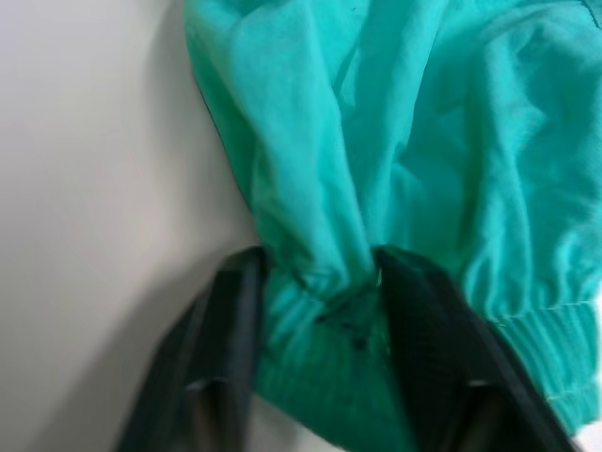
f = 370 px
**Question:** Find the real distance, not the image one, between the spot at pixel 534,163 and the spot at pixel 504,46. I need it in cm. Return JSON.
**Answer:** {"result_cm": 3.9}

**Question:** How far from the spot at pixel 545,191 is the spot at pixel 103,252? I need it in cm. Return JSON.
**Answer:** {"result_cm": 12.1}

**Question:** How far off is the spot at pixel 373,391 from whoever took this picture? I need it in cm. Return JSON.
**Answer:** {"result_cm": 8.1}

